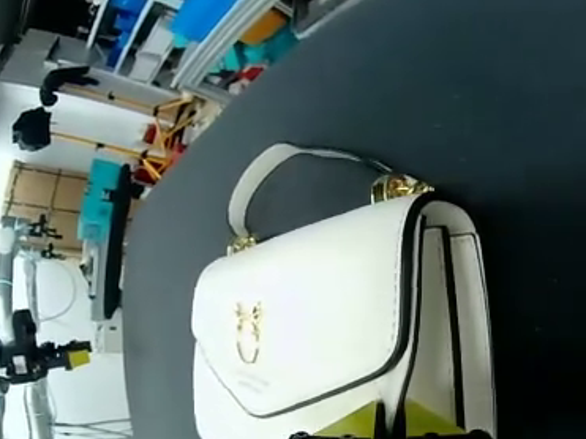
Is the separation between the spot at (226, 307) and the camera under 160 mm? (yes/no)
no

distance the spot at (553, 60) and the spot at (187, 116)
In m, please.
roughly 3.597 m

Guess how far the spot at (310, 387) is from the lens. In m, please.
About 0.126 m from the camera.

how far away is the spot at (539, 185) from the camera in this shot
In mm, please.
119 mm, roughly.

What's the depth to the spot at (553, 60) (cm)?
Close to 12.2 cm.

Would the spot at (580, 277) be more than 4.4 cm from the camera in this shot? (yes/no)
yes

